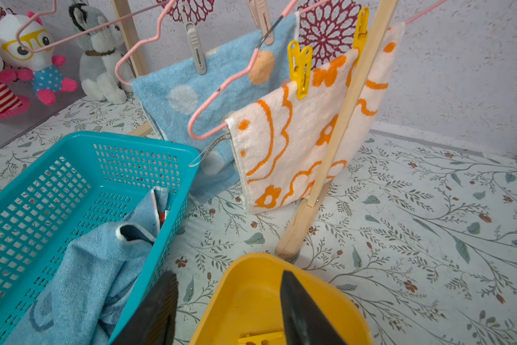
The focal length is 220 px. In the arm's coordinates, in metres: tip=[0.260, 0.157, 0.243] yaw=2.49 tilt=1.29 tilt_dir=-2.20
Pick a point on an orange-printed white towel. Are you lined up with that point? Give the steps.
Orange-printed white towel: at (282, 128)
Going straight down, the gripper lands: below the picture
Offset right in the picture ≈ 0.059 m
Offset up in the picture ≈ 0.180 m
Picture right, in the arm's axes = (cos(yaw), sin(yaw)) = (cos(2.49), sin(2.49)) = (-0.795, 0.606)
Picture up, in the arm's axes = (-sin(yaw), cos(yaw)) = (-0.606, -0.795)
Move = offset right × picture right + offset up × picture up = 0.059 × (-0.795, 0.606) + 0.180 × (-0.606, -0.795) = (-0.156, -0.107) m
New position = tip + move = (0.260, 0.157) + (-0.156, -0.107) = (0.104, 0.050) m
Length of the move = √((-0.156)² + (-0.107)²) = 0.189 m
Lined up (within 0.02 m)? 0.189 ≥ 0.02, so no
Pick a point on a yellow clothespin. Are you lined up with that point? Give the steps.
Yellow clothespin: at (299, 57)
Going straight down, the gripper lands: below the picture
Offset right in the picture ≈ 0.070 m
Offset up in the picture ≈ 0.188 m
Picture right, in the arm's axes = (cos(yaw), sin(yaw)) = (cos(2.49), sin(2.49)) = (-0.795, 0.606)
Picture up, in the arm's axes = (-sin(yaw), cos(yaw)) = (-0.606, -0.795)
Move = offset right × picture right + offset up × picture up = 0.070 × (-0.795, 0.606) + 0.188 × (-0.606, -0.795) = (-0.170, -0.107) m
New position = tip + move = (0.260, 0.157) + (-0.170, -0.107) = (0.090, 0.050) m
Length of the move = √((-0.170)² + (-0.107)²) = 0.201 m
Lined up (within 0.02 m)? 0.201 ≥ 0.02, so no
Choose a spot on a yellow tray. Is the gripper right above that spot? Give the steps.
Yellow tray: at (244, 309)
Going straight down, the gripper lands: below the picture
Offset right in the picture ≈ 0.004 m
Offset up in the picture ≈ 0.051 m
Picture right, in the arm's axes = (cos(yaw), sin(yaw)) = (cos(2.49), sin(2.49)) = (-0.795, 0.606)
Picture up, in the arm's axes = (-sin(yaw), cos(yaw)) = (-0.606, -0.795)
Move = offset right × picture right + offset up × picture up = 0.004 × (-0.795, 0.606) + 0.051 × (-0.606, -0.795) = (-0.034, -0.038) m
New position = tip + move = (0.260, 0.157) + (-0.034, -0.038) = (0.226, 0.119) m
Length of the move = √((-0.034)² + (-0.038)²) = 0.051 m
Lined up (within 0.02 m)? 0.051 ≥ 0.02, so no
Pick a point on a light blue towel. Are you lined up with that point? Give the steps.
Light blue towel: at (171, 90)
Going straight down, the gripper lands: below the picture
Offset right in the picture ≈ -0.085 m
Offset up in the picture ≈ 0.251 m
Picture right, in the arm's axes = (cos(yaw), sin(yaw)) = (cos(2.49), sin(2.49)) = (-0.795, 0.606)
Picture up, in the arm's axes = (-sin(yaw), cos(yaw)) = (-0.606, -0.795)
Move = offset right × picture right + offset up × picture up = -0.085 × (-0.795, 0.606) + 0.251 × (-0.606, -0.795) = (-0.085, -0.251) m
New position = tip + move = (0.260, 0.157) + (-0.085, -0.251) = (0.175, -0.094) m
Length of the move = √((-0.085)² + (-0.251)²) = 0.265 m
Lined up (within 0.02 m)? 0.265 ≥ 0.02, so no
